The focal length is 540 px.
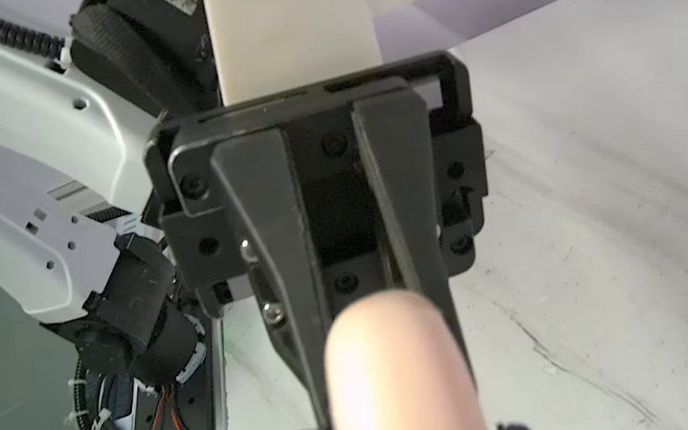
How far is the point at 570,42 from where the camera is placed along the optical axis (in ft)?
1.98

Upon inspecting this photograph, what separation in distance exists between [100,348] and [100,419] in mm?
135

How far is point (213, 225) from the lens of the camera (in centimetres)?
16.7

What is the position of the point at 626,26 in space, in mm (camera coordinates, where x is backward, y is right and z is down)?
(-584, 334, -207)

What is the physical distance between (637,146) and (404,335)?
0.51 meters

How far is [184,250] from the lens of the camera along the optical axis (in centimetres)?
17.1

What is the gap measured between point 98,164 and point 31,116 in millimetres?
35

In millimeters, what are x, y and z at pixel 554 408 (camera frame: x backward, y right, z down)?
(-405, 159, 133)

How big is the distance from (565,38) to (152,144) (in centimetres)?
58.1

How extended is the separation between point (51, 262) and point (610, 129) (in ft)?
1.63

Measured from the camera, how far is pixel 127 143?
0.880 ft

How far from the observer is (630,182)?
0.48 meters

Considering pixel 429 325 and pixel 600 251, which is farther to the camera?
pixel 600 251

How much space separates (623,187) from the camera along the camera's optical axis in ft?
1.57

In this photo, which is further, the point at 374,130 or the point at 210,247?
the point at 210,247

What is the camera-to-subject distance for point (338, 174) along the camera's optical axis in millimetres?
163

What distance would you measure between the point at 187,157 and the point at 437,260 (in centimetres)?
7.5

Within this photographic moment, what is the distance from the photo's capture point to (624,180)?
48.2 cm

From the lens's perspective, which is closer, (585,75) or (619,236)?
(619,236)

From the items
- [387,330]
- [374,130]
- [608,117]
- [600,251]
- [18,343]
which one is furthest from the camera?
[18,343]

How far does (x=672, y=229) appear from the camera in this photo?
440 millimetres

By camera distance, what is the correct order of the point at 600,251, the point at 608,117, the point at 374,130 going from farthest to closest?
the point at 608,117
the point at 600,251
the point at 374,130

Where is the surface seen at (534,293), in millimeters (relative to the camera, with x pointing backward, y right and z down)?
(-457, 166, 61)
